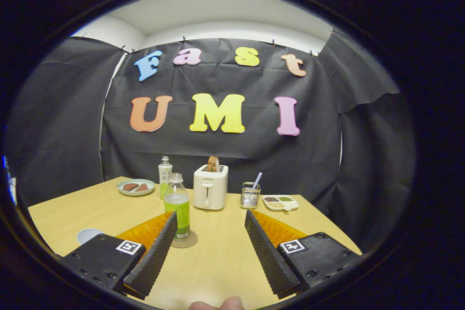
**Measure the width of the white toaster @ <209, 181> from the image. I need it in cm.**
13.0 cm

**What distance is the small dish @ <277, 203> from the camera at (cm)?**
52.4 cm

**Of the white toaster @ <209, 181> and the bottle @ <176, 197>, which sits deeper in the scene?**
the white toaster

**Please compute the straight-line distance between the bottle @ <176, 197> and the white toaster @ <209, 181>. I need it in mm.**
233 mm

